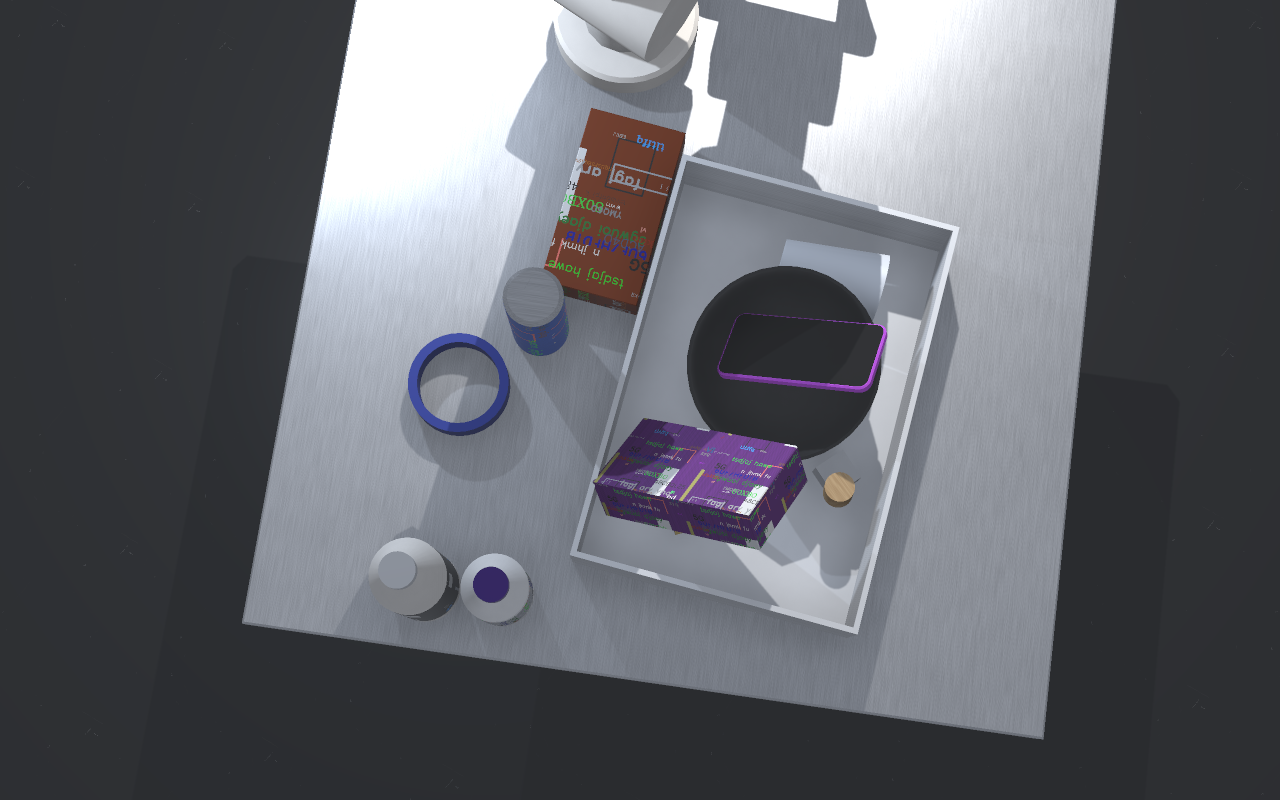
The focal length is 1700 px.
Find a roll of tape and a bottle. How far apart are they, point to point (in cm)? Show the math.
Roll of tape: at (443, 346), depth ≈ 158.1 cm
Bottle: at (414, 580), depth ≈ 137.4 cm
Offset across the image ≈ 19.5 cm
Depth offset = 158.1 - 137.4 = 20.7 cm
Distance = √(offset across the image² + depth offset²) = √(19.5² + 20.7²) = 28.4 cm
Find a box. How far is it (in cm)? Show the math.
Location: (614, 210)
Edges: (587, 301), (638, 120)
Apparent size = √((638 - 587)² + (301 - 120)²) = 188 px
True size ≈ 18.0 cm
Depth = focal length · true size / apparent size = 1700 · 18.0 / 188 = 162.8 cm
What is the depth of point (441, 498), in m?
1.57
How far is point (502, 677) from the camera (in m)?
2.34
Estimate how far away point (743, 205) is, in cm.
162.3
